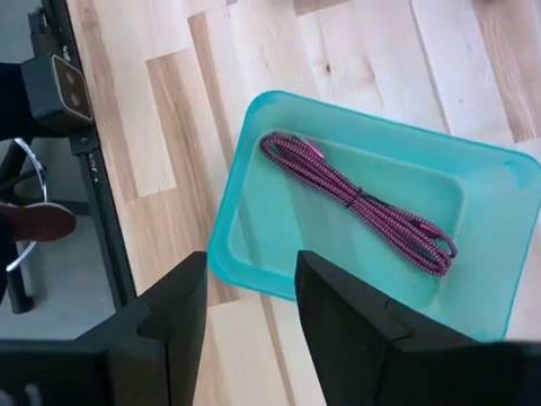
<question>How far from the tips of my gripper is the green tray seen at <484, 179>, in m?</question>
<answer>Approximately 0.240 metres.</answer>
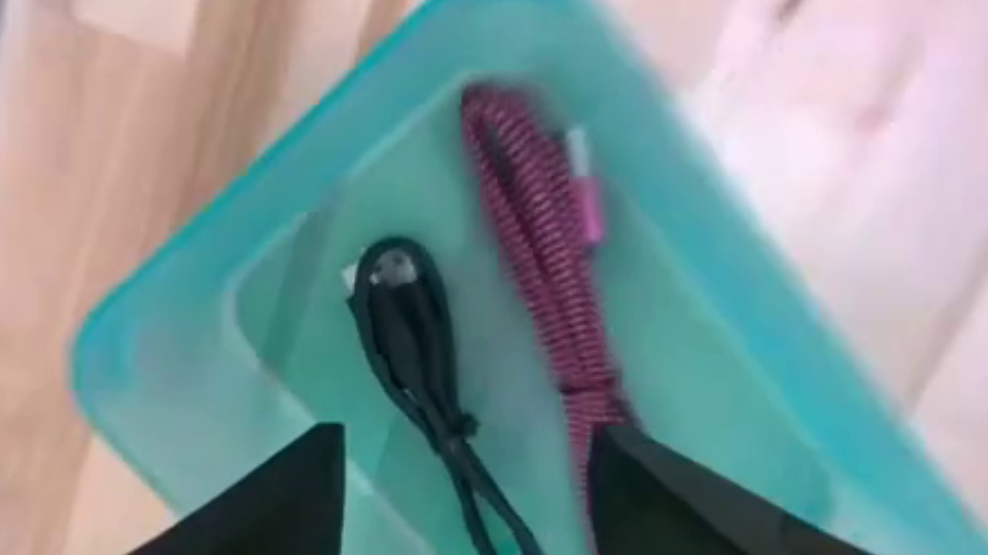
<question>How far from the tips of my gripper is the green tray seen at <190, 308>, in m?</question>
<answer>Approximately 0.127 metres.</answer>
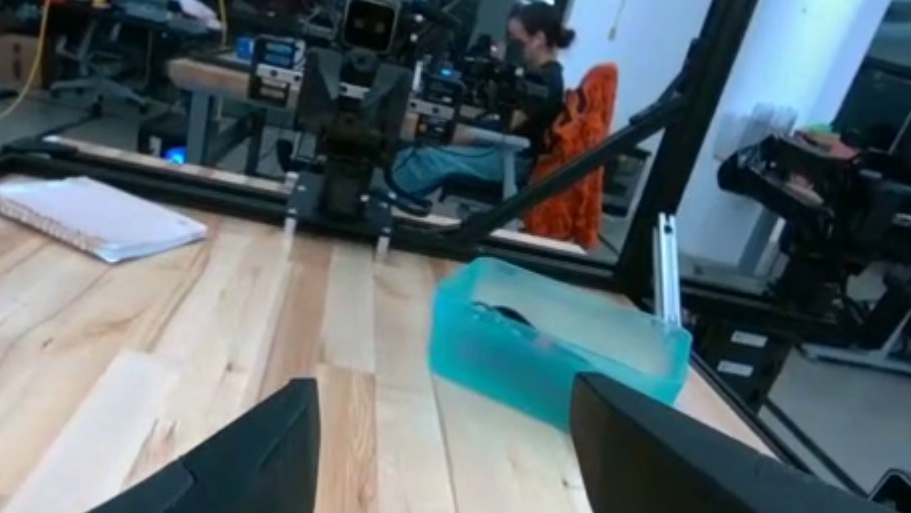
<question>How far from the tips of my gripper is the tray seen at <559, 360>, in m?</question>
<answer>Approximately 0.366 metres.</answer>
